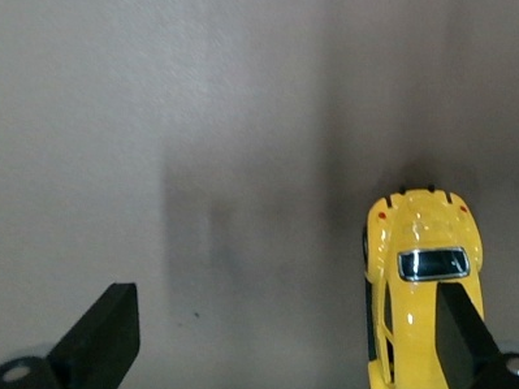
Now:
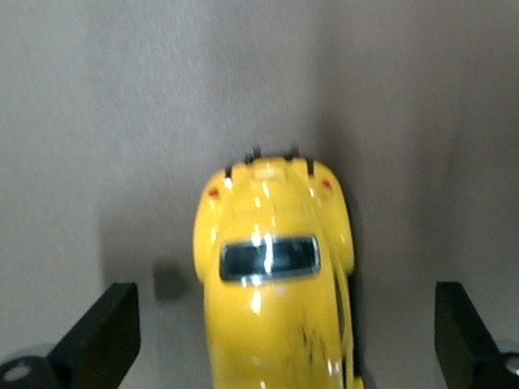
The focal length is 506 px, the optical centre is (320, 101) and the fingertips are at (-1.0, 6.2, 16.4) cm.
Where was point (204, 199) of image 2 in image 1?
[373, 217]
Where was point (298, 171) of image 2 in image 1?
[441, 199]
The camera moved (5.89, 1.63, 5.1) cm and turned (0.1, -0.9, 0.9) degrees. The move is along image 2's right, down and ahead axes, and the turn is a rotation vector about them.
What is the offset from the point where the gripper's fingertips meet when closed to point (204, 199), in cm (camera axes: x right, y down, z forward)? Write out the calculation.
Same point in image 1: (373, 217)
Lens distortion: small
With the camera's turn undone = (373, 217) rotated by (-0.1, 0.9, -0.9) degrees = (383, 217)
Shift in x = 383 - 204 = 179 px
Pixels from centre = 383 - 320 = 63 px
Depth = (focal length · move right - pixels from centre · move ahead) / shift = (506 · 5.89 - 63 · 5.1) / 179 = (2980.34 - 321.3) / 179 = 2659.04 / 179 = 14.9 cm
Right of the camera = (x - centre x) · depth / focal length = (204 - 320) · 14.9 / 506 = -3.4 cm
Down from the camera = (y - centre y) · depth / focal length = (199 - 101) · 14.9 / 506 = 2.9 cm
From the fingertips = (right, down, depth) - fingertips = (-3.4, 2.9, 14.9) - (-1.0, 6.2, 16.4) = (-2.4, -3.3, -1.5) cm
Between the fingers? no
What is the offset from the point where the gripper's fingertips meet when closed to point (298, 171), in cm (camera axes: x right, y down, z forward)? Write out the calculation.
Same point in image 1: (441, 199)
Lens distortion: small
With the camera's turn undone = (441, 199) rotated by (-0.1, 0.9, -0.9) degrees = (451, 198)
Shift in x = 451 - 298 = 153 px
Pixels from centre = 451 - 320 = 131 px
Depth = (focal length · move right - pixels from centre · move ahead) / shift = (506 · 5.89 - 131 · 5.1) / 153 = (2980.34 - 668.1) / 153 = 2312.24 / 153 = 15.1 cm
Right of the camera = (x - centre x) · depth / focal length = (298 - 320) · 15.1 / 506 = -0.7 cm
Down from the camera = (y - centre y) · depth / focal length = (171 - 101) · 15.1 / 506 = 2.1 cm
From the fingertips = (right, down, depth) - fingertips = (-0.7, 2.1, 15.1) - (-1.0, 6.2, 16.4) = (0.3, -4.1, -1.3) cm
Between the fingers? no
